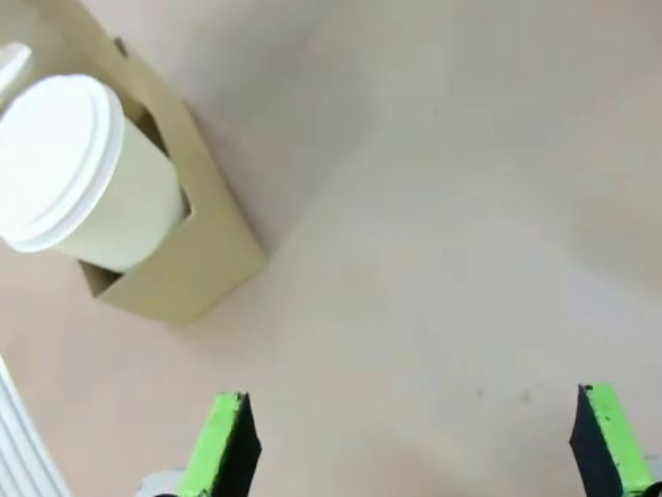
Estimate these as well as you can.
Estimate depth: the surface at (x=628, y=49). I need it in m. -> 0.343 metres
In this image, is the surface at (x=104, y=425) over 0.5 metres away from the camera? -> No
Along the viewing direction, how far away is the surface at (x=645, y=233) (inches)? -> 12.0 inches
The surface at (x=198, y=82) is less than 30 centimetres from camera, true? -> No
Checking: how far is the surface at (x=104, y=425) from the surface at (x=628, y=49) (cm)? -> 46.4 centimetres
